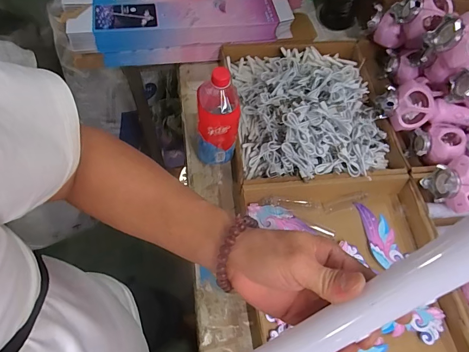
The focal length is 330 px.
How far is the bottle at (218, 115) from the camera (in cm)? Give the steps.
Edges: (219, 65), (218, 164)
Physical span ≈ 18.0 cm
Span in pixels = sqrt((219 - 218)^2 + (164 - 65)^2) = 99 px
Distance from the camera = focal length * physical span / span in pixels = 330 * 18.0 / 99 = 60.0 cm
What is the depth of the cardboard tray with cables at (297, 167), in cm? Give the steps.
Edges: (237, 151), (400, 150)
Physical span ≈ 34.8 cm
Span in pixels = sqrt((400 - 237)^2 + (151 - 150)^2) = 163 px
Distance from the camera = focal length * physical span / span in pixels = 330 * 34.8 / 163 = 70.5 cm
